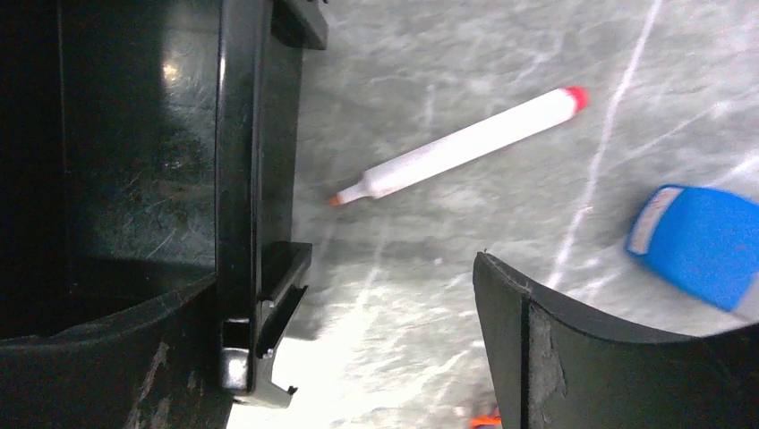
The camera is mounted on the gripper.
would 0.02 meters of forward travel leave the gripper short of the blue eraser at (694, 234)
No.

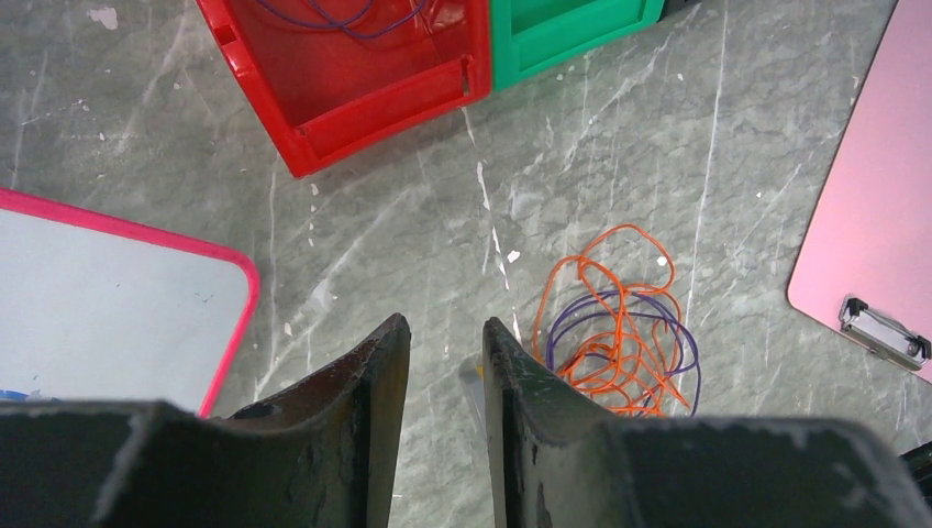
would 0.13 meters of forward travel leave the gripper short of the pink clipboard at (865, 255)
Yes.

